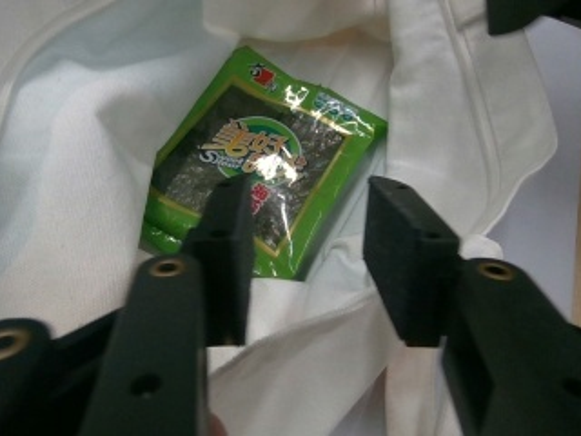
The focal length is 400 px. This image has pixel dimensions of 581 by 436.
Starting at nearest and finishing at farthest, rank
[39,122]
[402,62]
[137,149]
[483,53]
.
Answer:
[39,122] → [137,149] → [483,53] → [402,62]

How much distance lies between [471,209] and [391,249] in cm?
13.8

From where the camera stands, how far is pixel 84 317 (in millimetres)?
126

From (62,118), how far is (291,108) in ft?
0.441

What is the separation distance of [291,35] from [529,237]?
0.207 m

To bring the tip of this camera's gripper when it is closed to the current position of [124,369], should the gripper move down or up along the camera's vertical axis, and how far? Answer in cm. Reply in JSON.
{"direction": "down", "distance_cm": 2.5}

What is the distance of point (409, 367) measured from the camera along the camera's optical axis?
188 millimetres

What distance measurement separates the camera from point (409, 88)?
0.242 m

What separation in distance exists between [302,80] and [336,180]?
8.3cm

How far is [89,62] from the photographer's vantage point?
17.0cm

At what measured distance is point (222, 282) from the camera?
3.32 inches

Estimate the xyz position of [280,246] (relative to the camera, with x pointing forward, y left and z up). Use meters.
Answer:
(0.197, 0.005, -0.014)

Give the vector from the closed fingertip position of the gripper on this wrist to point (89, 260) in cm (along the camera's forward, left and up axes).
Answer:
(2.6, 7.2, -1.9)

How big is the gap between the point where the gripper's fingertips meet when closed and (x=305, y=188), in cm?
11.1

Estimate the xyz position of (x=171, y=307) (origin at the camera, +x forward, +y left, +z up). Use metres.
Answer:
(0.066, 0.020, -0.015)

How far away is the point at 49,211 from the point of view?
0.132m

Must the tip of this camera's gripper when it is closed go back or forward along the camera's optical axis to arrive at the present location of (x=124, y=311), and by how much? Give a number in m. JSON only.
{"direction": "back", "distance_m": 0.043}

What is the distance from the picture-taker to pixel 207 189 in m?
0.210

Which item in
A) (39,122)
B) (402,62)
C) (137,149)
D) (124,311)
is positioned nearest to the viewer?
(124,311)

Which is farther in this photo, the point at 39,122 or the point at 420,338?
the point at 39,122

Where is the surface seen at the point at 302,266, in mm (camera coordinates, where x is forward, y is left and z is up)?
(202, -6, -25)

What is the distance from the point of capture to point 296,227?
8.04 inches

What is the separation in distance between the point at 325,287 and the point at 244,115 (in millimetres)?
119

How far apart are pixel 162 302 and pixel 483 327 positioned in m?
0.053

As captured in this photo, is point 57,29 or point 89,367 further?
point 57,29

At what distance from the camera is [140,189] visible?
17.3 centimetres

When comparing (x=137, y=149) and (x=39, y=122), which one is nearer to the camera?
(x=39, y=122)
